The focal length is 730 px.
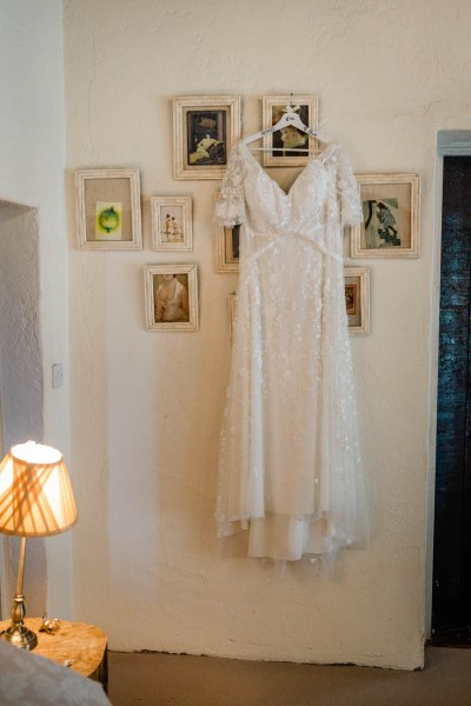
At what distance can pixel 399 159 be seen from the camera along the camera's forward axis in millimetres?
2869

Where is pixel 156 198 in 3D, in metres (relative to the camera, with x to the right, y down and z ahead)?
(-0.32, -0.62, 2.94)

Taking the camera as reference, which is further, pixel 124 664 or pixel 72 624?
pixel 124 664

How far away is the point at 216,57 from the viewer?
9.48 ft

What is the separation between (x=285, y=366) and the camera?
2832mm

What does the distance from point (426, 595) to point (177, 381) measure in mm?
1496

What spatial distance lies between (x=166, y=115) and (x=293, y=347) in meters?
1.06

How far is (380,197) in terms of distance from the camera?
9.45 feet

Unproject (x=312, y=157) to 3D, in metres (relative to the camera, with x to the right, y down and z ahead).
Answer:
(0.30, -0.77, 2.89)

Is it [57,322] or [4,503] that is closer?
[4,503]

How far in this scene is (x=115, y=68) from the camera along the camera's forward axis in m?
2.93

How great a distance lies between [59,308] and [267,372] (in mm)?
883

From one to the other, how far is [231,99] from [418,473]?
1670mm

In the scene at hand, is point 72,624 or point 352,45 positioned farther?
point 352,45

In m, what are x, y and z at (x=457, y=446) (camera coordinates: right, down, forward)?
(0.99, 0.42, 3.26)

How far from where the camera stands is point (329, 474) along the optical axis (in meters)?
2.80

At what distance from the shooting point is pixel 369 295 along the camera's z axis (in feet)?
9.56

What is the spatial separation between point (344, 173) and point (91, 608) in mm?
2090

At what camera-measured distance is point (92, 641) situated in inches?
89.0

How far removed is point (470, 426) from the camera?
3.25 metres

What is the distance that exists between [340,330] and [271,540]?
88cm
